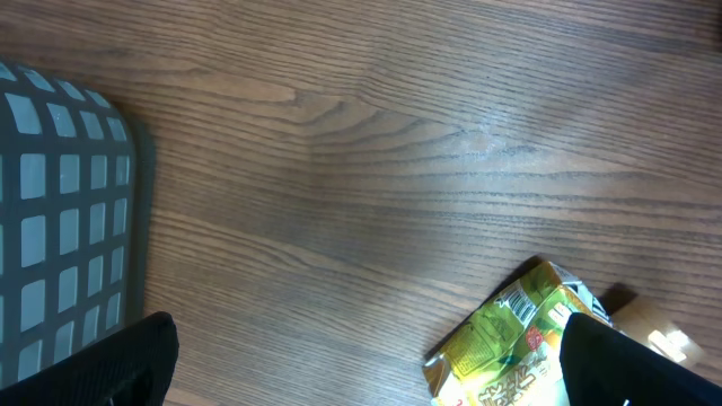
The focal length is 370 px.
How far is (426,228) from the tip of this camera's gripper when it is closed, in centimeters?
20.2

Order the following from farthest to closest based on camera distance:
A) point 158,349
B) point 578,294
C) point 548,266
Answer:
point 548,266 → point 578,294 → point 158,349

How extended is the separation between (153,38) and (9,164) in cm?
16.9

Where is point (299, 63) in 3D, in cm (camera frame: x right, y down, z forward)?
(-5.0, -11.1, 28.7)

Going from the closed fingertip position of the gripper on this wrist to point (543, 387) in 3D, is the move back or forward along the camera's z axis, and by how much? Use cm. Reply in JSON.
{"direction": "forward", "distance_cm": 14.1}

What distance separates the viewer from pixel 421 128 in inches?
11.07

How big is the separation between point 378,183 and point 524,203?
0.369ft

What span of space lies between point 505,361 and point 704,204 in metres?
0.184

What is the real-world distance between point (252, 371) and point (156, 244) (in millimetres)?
142

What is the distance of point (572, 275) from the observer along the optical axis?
276 millimetres

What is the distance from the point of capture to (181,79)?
301 mm

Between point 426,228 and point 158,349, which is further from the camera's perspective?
point 426,228

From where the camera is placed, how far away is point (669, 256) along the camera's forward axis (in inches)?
10.63

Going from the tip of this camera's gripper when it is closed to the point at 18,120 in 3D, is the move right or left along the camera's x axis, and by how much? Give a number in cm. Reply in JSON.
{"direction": "left", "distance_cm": 17.3}

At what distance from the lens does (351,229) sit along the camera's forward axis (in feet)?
0.978

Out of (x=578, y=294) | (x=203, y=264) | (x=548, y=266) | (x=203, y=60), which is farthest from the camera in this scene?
(x=203, y=264)

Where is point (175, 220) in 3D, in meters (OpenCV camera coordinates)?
(-0.163, 0.014, 0.317)

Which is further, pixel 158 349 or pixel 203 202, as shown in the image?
pixel 203 202

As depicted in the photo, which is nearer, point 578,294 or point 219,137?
point 578,294

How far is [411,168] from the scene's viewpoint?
0.286m

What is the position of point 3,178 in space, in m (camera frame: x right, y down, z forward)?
(-0.174, -0.013, 0.175)

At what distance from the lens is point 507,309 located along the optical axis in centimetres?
26.8

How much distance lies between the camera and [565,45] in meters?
0.261

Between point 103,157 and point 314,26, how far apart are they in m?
0.176

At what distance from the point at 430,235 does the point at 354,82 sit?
0.436ft

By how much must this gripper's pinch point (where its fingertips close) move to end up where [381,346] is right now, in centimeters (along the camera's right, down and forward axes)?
(1.7, 8.6, 21.2)

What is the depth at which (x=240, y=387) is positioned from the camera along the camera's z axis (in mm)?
330
